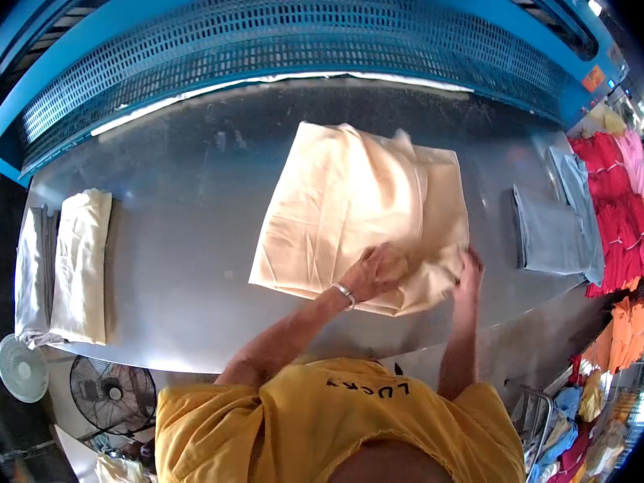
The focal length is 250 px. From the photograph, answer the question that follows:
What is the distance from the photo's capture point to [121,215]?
532 mm

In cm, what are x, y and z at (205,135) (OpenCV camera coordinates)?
(-33.5, -31.2, 61.9)

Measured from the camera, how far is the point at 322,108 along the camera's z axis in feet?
2.159

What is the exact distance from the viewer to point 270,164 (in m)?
0.595

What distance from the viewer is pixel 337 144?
493 millimetres

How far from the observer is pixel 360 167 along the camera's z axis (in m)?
0.497

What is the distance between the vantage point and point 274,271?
500mm

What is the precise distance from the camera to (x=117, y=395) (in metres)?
0.785

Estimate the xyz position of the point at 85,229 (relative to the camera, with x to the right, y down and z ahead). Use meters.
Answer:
(-0.664, -0.038, 0.456)

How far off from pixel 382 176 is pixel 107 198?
0.769 meters

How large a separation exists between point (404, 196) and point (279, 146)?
34.4 cm

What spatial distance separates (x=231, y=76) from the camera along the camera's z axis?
2.022 ft

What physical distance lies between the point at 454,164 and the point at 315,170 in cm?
42.0

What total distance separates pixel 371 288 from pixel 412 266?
0.491 feet

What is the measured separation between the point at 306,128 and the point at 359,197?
0.723ft

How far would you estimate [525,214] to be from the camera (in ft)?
1.978

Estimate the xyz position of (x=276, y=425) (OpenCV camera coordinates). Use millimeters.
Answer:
(-41, 174, 185)

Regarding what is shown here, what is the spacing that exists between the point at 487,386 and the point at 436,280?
0.234 meters
